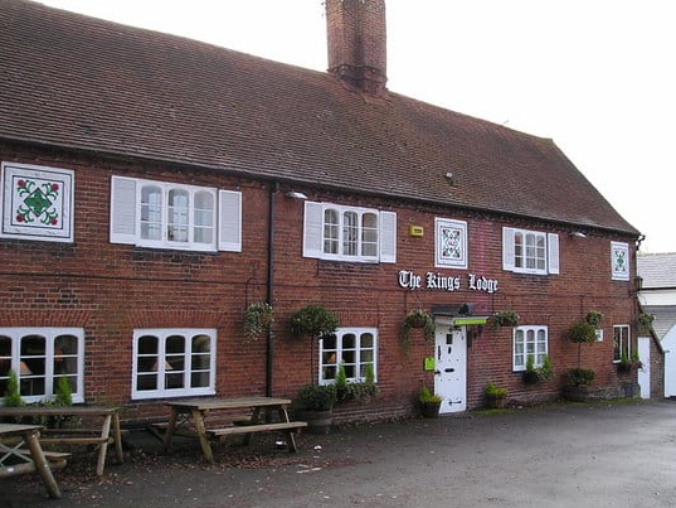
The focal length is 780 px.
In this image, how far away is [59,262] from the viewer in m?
11.5

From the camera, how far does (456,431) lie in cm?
1435

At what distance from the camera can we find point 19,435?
8.28 metres

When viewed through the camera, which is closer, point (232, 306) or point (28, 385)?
point (28, 385)

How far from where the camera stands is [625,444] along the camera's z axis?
13.4 meters

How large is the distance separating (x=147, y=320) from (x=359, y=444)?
3969 mm

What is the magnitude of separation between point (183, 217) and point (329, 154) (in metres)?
3.99

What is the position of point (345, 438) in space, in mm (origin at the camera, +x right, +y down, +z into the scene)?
(131, 3164, 13357)

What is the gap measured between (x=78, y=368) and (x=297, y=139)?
21.3 feet

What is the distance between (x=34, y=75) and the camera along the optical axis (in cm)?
1292

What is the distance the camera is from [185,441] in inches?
471

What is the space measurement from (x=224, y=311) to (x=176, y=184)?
228 cm

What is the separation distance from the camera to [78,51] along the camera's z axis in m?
14.3

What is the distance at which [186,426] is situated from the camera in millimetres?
12330

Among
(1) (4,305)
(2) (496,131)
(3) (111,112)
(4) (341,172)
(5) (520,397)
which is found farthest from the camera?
(2) (496,131)

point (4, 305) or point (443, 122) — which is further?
point (443, 122)

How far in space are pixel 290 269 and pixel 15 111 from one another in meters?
5.26

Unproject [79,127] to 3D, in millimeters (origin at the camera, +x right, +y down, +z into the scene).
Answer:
(-4016, -1959, 12167)

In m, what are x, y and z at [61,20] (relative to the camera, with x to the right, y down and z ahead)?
(-5.25, -4.42, 14.85)

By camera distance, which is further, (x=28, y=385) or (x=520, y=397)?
(x=520, y=397)

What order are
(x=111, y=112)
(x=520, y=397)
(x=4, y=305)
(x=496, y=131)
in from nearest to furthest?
(x=4, y=305) → (x=111, y=112) → (x=520, y=397) → (x=496, y=131)

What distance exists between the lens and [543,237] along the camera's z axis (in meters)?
19.7

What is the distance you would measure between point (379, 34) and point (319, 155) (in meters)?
5.62
